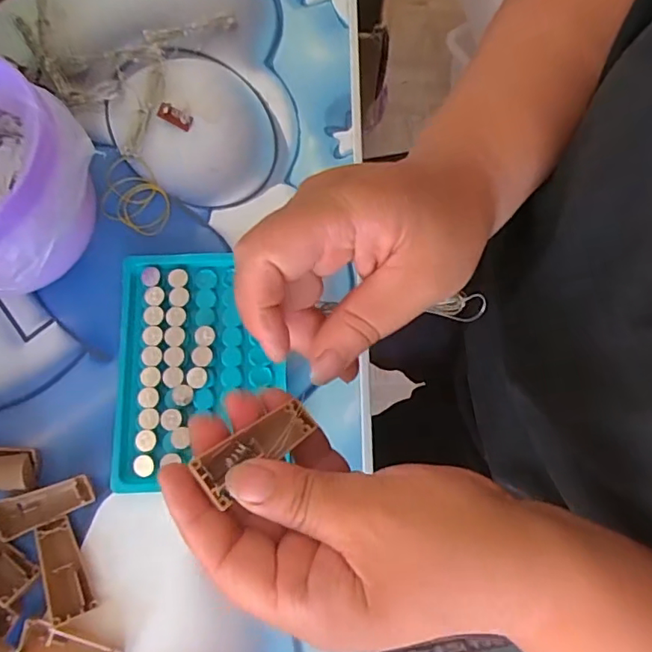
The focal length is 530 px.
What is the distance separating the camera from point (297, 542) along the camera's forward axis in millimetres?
190

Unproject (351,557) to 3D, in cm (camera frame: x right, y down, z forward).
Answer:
(0.8, 7.6, 17.5)

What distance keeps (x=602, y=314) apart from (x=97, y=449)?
0.849 ft

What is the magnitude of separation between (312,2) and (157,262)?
0.21 metres

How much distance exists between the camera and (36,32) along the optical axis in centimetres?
34.0

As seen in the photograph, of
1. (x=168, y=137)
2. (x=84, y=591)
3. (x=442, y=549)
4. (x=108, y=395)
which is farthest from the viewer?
(x=168, y=137)

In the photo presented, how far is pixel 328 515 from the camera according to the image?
0.593ft

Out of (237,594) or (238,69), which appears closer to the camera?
(237,594)

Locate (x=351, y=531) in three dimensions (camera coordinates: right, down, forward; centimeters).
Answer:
(0.9, 6.8, 17.6)

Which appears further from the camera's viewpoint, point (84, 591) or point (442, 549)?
point (84, 591)

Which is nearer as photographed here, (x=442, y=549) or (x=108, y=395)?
(x=442, y=549)

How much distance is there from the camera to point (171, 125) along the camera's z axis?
33.6 cm

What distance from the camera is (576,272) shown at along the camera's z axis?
0.22 meters

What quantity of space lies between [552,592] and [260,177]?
264 mm

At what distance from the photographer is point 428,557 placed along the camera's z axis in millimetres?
167

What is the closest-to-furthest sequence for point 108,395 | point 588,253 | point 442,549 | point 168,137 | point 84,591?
point 442,549, point 588,253, point 84,591, point 108,395, point 168,137

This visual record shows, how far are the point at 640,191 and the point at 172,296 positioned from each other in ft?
0.76

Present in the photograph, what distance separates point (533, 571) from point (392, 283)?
0.358 ft

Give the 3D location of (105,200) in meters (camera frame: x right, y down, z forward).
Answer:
(-0.136, -0.078, 0.328)

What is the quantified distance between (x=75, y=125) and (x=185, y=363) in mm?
135

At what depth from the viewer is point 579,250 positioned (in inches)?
8.54

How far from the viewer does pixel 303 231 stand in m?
0.18

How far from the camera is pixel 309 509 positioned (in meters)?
0.18
